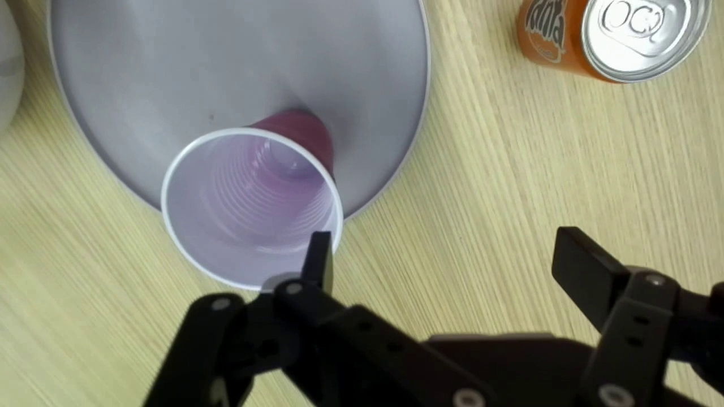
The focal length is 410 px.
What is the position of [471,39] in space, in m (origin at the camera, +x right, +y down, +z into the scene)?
(0.073, -0.112, 0.283)

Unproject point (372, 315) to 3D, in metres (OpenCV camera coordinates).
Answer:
(0.002, 0.026, 0.097)

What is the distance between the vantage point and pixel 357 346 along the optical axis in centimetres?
8.6

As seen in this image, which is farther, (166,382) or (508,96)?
(508,96)

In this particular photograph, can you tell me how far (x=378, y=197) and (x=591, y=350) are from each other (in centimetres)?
24.4

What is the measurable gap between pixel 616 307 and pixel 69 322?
470mm

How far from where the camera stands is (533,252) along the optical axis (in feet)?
1.123

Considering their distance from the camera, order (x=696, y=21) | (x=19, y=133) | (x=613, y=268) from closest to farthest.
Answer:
1. (x=613, y=268)
2. (x=696, y=21)
3. (x=19, y=133)

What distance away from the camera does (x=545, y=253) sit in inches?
13.47

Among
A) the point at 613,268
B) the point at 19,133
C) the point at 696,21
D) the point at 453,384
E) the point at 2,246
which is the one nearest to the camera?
the point at 453,384

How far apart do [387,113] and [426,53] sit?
49 millimetres

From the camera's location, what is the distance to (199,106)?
31.0 centimetres

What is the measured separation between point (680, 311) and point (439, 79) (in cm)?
22.1

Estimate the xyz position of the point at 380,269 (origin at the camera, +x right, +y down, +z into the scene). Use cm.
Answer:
(1.4, 5.7, 35.7)

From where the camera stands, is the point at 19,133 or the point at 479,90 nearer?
the point at 479,90

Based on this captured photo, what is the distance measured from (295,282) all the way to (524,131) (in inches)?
9.59

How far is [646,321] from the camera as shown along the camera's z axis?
0.092 m

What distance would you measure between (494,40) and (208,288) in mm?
310

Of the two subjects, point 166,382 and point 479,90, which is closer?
point 166,382

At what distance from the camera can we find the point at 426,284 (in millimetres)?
360

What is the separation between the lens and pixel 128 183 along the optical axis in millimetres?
335

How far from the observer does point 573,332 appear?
1.217 ft

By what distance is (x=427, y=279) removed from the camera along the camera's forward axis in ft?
1.175
